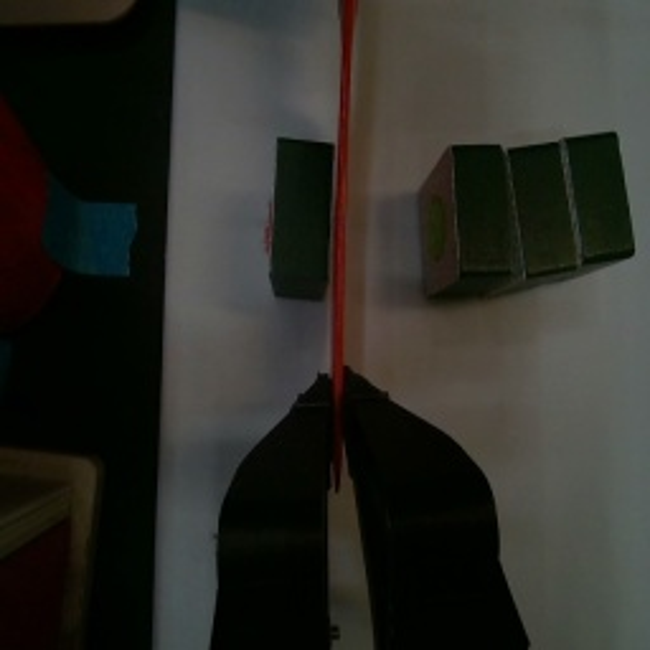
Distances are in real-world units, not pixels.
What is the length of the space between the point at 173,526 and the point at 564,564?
0.150 metres

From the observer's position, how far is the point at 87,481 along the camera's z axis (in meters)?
0.139

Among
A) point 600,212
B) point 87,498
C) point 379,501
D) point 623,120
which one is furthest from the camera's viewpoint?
point 623,120

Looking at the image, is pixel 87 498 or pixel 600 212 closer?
pixel 600 212

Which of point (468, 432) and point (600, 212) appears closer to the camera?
point (600, 212)

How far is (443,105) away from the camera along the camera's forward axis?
157 millimetres

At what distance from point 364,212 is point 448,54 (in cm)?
6.1

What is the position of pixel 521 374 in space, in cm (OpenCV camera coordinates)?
(7.8, 1.3, 15.4)

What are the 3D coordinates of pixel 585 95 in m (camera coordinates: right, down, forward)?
(0.108, -0.074, 0.161)

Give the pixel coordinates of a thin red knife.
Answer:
(338,179)

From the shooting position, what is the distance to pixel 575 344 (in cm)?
15.6

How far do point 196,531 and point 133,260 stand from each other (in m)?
0.080

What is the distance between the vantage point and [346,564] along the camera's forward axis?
146 millimetres

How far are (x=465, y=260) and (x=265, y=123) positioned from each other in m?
0.087

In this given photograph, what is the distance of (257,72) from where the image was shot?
6.05 inches

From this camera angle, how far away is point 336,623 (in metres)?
0.145

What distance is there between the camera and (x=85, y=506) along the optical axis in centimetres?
13.9

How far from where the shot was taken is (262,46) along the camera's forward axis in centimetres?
15.4
